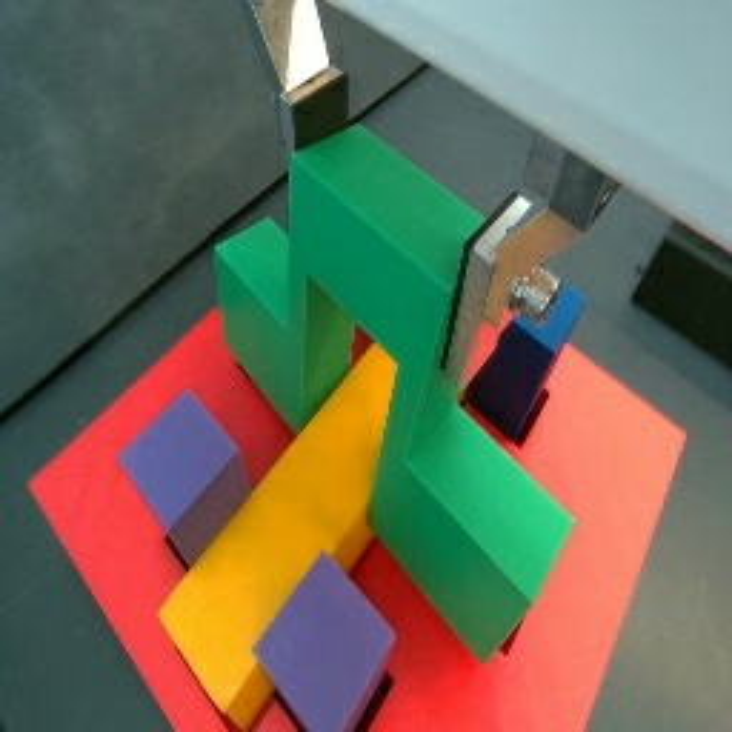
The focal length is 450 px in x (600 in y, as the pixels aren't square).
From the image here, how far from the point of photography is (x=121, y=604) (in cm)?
18.2

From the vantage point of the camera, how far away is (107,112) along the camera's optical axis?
30.6 centimetres

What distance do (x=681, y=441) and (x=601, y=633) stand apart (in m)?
0.094

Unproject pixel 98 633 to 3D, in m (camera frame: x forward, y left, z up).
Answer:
(0.226, 0.132, -0.101)

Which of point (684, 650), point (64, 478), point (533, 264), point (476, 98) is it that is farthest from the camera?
point (476, 98)

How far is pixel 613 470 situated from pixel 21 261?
35.4 cm

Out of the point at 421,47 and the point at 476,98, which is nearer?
the point at 421,47

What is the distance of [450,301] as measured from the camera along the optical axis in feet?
0.371

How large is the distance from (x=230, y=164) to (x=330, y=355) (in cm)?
22.6

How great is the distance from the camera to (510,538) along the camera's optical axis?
140 mm

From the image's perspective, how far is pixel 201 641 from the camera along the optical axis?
0.496 ft

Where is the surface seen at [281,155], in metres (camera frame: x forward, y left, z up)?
(0.385, 0.065, 0.138)

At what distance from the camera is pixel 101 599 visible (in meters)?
0.183

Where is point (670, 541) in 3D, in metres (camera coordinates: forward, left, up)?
(0.256, -0.181, -0.075)

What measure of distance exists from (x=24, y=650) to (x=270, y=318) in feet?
0.598

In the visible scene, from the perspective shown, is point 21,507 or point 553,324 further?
point 21,507

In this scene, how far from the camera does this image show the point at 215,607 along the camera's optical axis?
157mm

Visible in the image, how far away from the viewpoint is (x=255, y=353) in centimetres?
20.6

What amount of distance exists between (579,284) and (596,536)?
0.631ft

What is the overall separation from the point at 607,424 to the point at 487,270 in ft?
0.538

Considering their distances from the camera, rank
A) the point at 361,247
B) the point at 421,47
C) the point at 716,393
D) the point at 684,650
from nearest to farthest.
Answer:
the point at 421,47 → the point at 361,247 → the point at 684,650 → the point at 716,393

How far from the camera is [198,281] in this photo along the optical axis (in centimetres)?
33.9

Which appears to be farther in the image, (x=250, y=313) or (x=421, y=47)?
(x=250, y=313)
